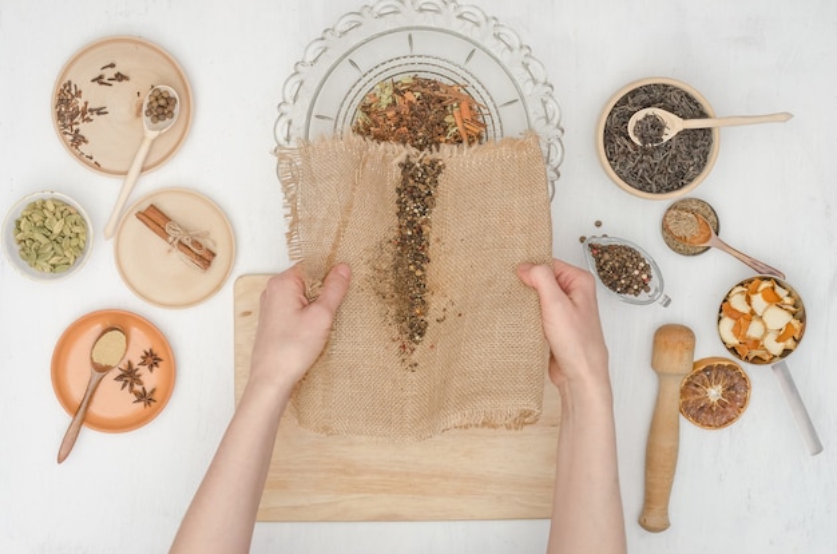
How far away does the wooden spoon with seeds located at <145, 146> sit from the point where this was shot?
94.5 cm.
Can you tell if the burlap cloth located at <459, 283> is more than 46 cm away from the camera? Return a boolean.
True
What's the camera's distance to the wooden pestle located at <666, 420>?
96.2 cm.
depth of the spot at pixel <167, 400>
97.4 cm.
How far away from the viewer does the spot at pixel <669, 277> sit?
98.1 cm.
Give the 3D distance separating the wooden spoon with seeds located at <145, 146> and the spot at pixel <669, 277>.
52.8 cm.
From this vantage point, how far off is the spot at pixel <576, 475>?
89.8 cm.
